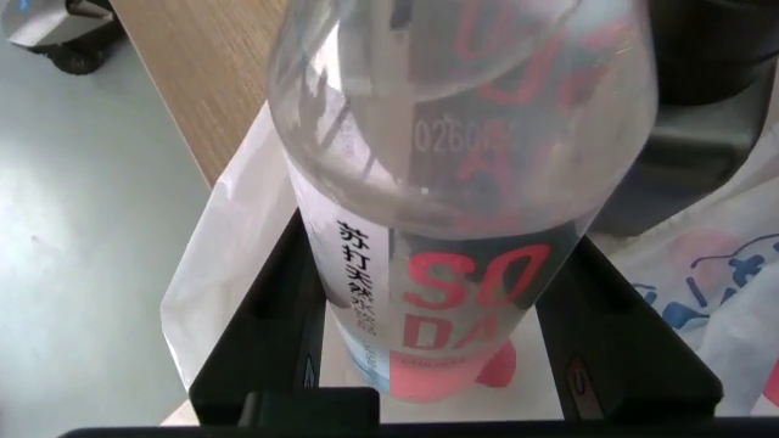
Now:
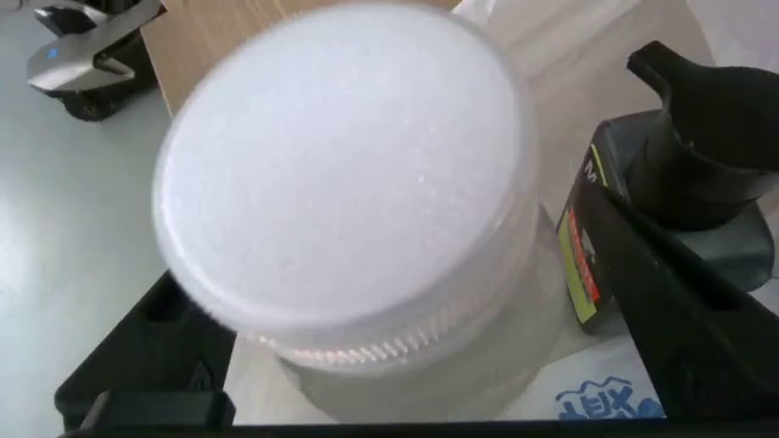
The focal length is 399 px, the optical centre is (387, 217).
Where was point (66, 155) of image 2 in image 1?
[68, 114]
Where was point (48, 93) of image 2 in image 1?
[31, 49]
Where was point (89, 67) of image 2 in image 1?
[64, 14]
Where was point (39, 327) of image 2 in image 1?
[88, 282]
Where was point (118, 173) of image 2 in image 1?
[123, 126]
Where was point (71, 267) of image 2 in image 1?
[101, 224]
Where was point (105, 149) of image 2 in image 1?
[104, 102]
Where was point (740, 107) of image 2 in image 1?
out of view
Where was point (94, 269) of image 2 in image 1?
[123, 223]
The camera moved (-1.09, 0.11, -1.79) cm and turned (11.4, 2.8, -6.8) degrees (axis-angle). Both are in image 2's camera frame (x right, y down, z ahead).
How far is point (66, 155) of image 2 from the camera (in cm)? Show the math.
In image 1: (68, 114)
Lens distortion: small
Without the rotation = (68, 114) rotated by (-11.4, -2.8, 6.8) degrees = (59, 155)
Parallax in x = 59 - 66 = -7 px, too small to triangulate
Depth: about 144.9 cm
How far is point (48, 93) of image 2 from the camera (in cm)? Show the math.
In image 1: (31, 49)
Lens distortion: small
Without the rotation = (31, 49) rotated by (-11.4, -2.8, 6.8) degrees = (39, 91)
Parallax in x = 39 - 48 = -9 px, too small to triangulate
Depth: about 131.6 cm
